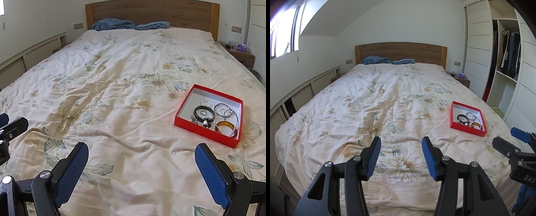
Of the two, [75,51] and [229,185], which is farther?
[75,51]

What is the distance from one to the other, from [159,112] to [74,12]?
2.271 metres

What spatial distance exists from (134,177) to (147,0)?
6.654 feet

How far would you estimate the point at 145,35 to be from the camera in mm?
1343

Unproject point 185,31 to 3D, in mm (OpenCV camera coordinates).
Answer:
(566, -835, 1405)

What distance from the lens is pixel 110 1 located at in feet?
5.483

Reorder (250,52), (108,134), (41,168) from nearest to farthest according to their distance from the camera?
1. (41,168)
2. (108,134)
3. (250,52)

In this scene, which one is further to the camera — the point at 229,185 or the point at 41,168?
the point at 41,168

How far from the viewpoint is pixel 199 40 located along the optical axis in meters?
1.327

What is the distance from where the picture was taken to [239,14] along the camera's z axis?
1405 millimetres

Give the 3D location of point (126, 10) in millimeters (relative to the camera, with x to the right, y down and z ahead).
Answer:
(-103, -1313, 1707)

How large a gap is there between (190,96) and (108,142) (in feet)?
1.125

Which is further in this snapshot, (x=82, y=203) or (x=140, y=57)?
(x=140, y=57)

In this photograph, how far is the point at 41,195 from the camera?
0.179 ft

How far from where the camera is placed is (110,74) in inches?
27.64

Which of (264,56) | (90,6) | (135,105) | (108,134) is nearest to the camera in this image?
(108,134)

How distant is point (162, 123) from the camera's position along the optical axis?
44.7 centimetres

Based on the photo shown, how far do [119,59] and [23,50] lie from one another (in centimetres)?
140.2

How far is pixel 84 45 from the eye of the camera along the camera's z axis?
1.347 m

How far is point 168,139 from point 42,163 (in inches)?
13.50

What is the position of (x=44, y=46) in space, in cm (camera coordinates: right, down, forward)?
(-125.5, -84.7, 170.8)

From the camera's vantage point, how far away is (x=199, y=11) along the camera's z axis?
1.523 metres

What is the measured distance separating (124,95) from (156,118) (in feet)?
0.596
